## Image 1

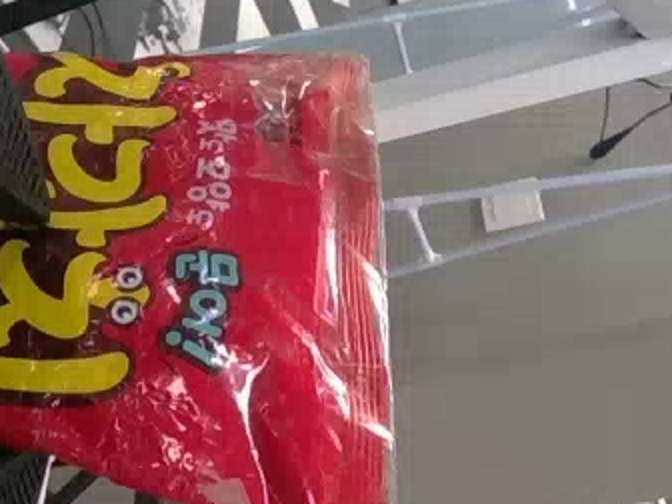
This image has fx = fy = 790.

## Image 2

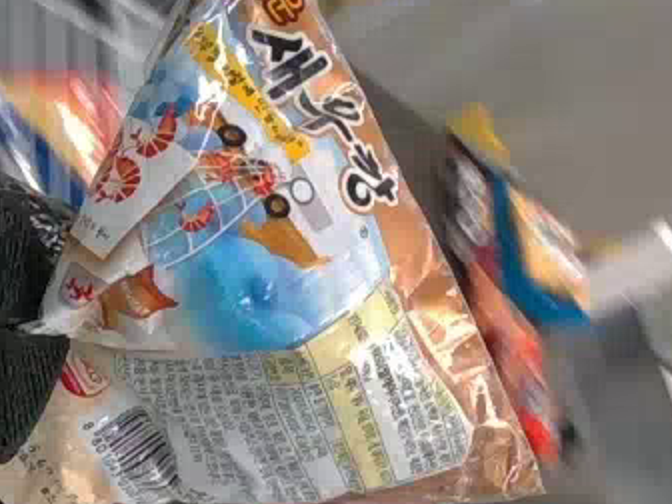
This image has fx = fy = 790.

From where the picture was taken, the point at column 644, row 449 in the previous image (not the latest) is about one hundred sixty-six centimetres away.
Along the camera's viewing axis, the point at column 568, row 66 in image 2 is one hundred sixty-seven centimetres out.
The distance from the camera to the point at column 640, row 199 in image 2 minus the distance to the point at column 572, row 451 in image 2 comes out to fifty-eight centimetres.
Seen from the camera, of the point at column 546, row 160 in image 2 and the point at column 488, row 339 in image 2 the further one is the point at column 546, row 160 in image 2.
